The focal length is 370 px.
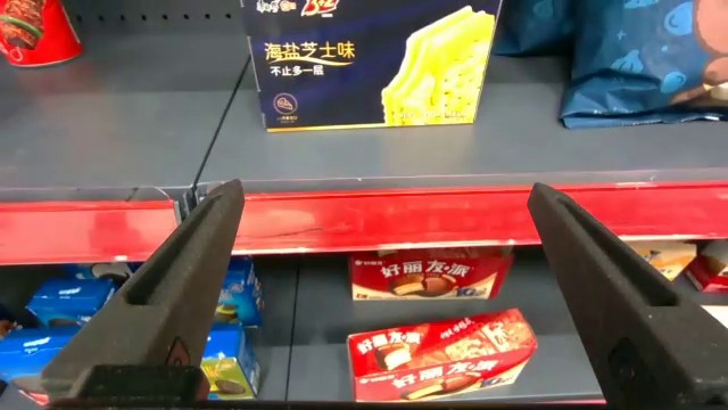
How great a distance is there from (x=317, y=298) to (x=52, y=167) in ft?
1.686

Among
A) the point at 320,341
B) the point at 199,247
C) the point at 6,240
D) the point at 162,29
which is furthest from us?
the point at 320,341

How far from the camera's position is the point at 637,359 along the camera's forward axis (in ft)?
0.242

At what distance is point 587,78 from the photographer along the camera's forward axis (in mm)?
329

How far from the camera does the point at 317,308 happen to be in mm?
707

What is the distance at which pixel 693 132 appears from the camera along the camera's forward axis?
1.063ft

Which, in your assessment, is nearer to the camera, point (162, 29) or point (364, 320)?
point (162, 29)

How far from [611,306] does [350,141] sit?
0.834 ft

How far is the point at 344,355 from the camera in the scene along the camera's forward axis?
0.648 meters

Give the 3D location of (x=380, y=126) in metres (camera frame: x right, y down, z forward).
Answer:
(0.015, -0.070, 0.336)

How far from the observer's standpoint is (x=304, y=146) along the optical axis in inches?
12.11

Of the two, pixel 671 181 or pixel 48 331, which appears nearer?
pixel 671 181

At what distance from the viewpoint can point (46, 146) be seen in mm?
292

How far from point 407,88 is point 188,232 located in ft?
0.880

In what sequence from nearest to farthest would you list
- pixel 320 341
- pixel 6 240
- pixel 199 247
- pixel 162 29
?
1. pixel 199 247
2. pixel 6 240
3. pixel 162 29
4. pixel 320 341

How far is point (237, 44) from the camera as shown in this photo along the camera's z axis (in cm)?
45.1

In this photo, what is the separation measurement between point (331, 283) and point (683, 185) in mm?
578

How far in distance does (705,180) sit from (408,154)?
0.232 metres

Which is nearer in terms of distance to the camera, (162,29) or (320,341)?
(162,29)

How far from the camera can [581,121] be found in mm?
330

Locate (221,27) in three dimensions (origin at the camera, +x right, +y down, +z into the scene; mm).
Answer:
(-189, -235, 489)

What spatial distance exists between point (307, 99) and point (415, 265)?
42.5 cm

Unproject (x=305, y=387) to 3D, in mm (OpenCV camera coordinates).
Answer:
(-98, 307, 618)
